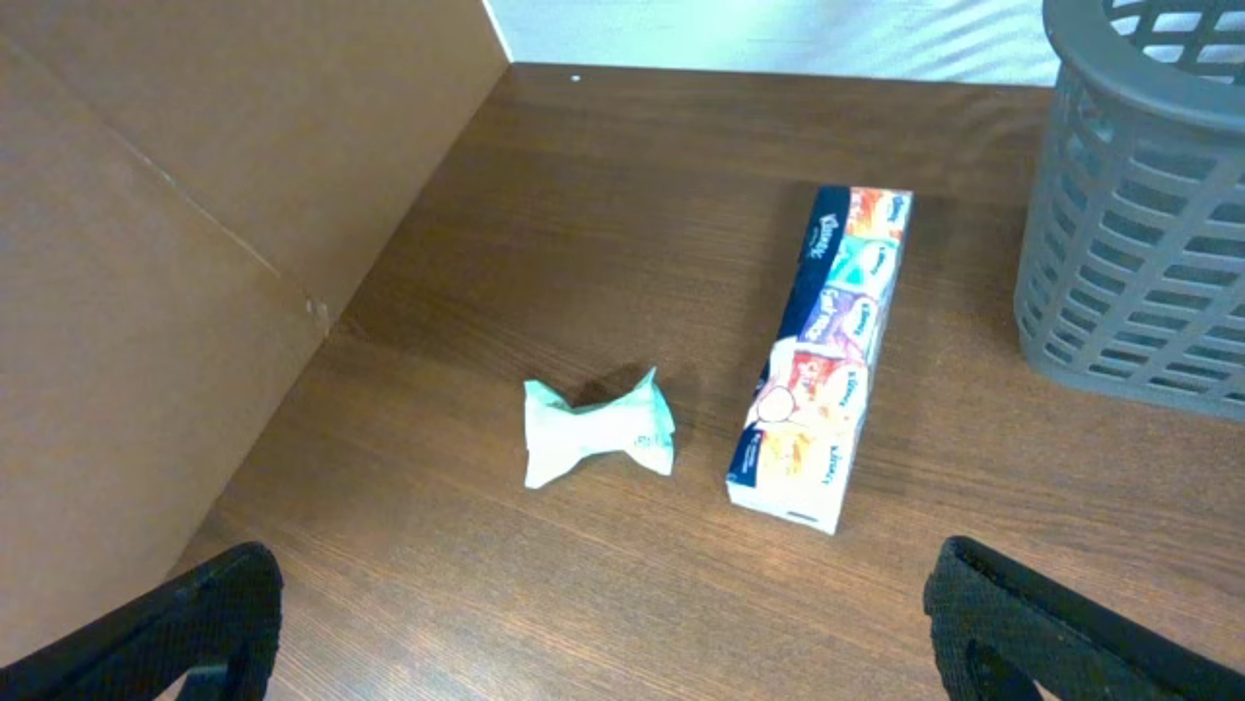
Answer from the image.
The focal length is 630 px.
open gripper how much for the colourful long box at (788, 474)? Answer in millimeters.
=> About 67 mm.
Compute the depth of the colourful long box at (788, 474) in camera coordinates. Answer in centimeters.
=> About 40.6 cm from the camera.
